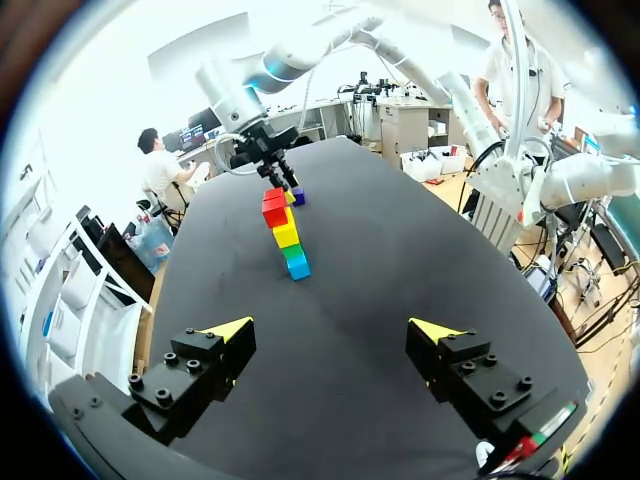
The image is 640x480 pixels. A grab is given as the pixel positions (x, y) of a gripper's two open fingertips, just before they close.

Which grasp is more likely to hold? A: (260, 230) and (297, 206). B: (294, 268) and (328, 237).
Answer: A

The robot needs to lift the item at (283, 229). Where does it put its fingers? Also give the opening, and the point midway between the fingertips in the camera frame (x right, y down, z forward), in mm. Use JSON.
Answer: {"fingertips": [[262, 226], [297, 214]], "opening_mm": 57, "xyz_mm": [-75, -36, 308]}

